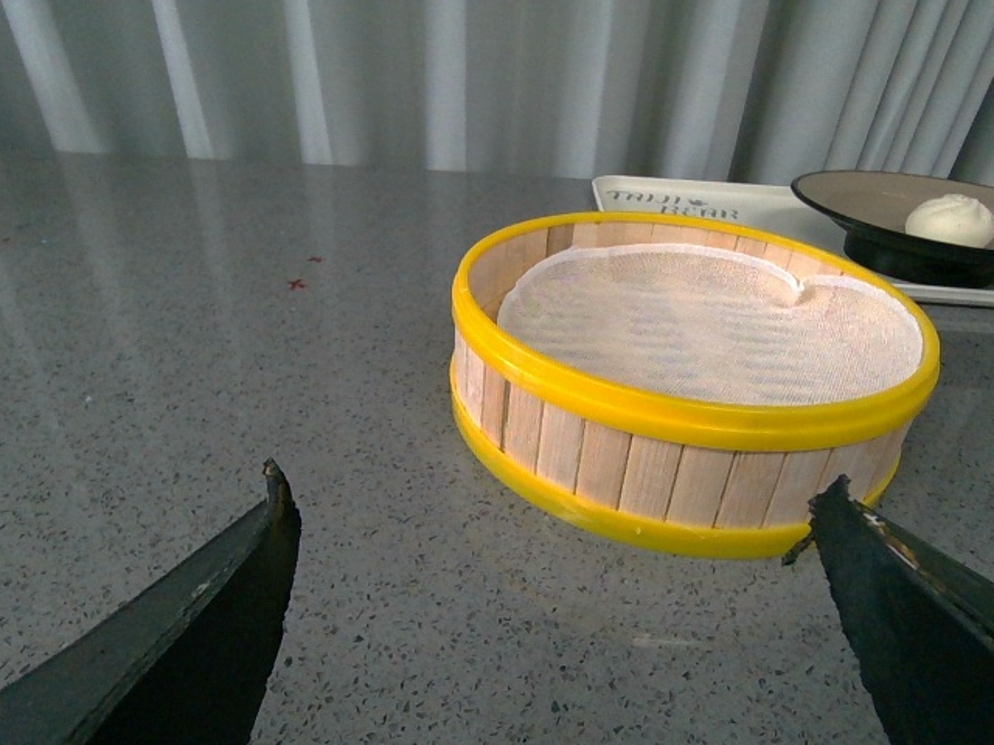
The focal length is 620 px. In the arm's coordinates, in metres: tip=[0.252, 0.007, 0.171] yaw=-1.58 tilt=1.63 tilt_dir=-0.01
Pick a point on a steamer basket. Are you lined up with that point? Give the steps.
Steamer basket: at (691, 382)
Spot straight below the gripper: below the picture
Gap right in the picture ≈ 0.084 m
Gap up in the picture ≈ 0.179 m
Picture right, in the arm's axes = (cos(yaw), sin(yaw)) = (cos(-1.58), sin(-1.58)) = (-0.009, -1.000)
Picture up, in the arm's axes = (-sin(yaw), cos(yaw)) = (1.000, -0.009)
Move = gap right × picture right + gap up × picture up = 0.084 × (-0.009, -1.000) + 0.179 × (1.000, -0.009) = (0.178, -0.086) m
Goal = tip + move = (0.252, 0.007) + (0.178, -0.086) = (0.430, -0.079) m
Distance to move = √(0.178² + (-0.086)²) = 0.198 m
Lined up (within 0.02 m)? 0.198 ≥ 0.02, so no
